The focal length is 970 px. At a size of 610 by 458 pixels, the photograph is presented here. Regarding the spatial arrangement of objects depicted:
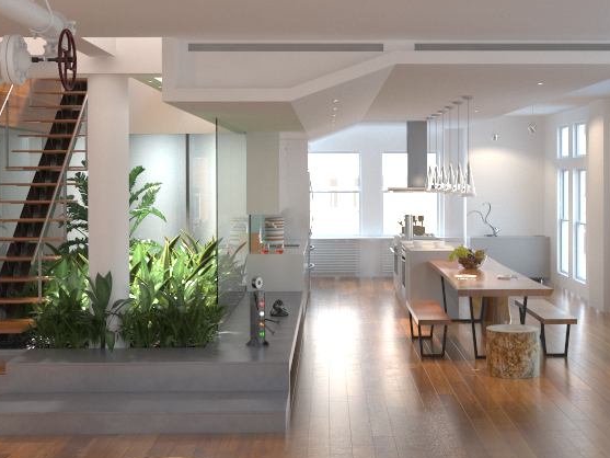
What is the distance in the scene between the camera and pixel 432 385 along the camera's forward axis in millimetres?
8133

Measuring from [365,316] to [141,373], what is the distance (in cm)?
515

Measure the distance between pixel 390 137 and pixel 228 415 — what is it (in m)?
10.4

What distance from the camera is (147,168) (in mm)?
12249

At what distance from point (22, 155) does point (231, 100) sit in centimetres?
506

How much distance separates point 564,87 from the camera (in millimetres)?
8418

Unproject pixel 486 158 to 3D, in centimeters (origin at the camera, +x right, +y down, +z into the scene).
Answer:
(303, -117, 1600)

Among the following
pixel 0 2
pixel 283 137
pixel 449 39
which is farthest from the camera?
pixel 283 137

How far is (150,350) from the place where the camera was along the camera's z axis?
25.7ft

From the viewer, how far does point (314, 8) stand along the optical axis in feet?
17.9

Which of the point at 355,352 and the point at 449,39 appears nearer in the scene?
the point at 449,39

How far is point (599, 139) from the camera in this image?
40.2 ft

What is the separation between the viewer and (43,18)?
13.2ft

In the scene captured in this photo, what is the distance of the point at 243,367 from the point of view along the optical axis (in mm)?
7305

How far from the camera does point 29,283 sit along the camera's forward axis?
8929 millimetres

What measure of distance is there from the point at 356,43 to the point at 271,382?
2.58 metres

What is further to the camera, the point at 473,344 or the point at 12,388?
the point at 473,344

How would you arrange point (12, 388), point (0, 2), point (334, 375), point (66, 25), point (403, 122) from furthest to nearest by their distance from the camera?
1. point (403, 122)
2. point (334, 375)
3. point (12, 388)
4. point (66, 25)
5. point (0, 2)

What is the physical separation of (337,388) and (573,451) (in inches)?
93.9

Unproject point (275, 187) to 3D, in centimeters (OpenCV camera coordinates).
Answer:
(-35, -49, 1155)

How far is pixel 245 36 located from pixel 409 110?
5.16 m

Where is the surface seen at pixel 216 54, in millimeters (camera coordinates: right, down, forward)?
(-622, -1227, 6807)

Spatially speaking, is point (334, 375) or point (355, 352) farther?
point (355, 352)
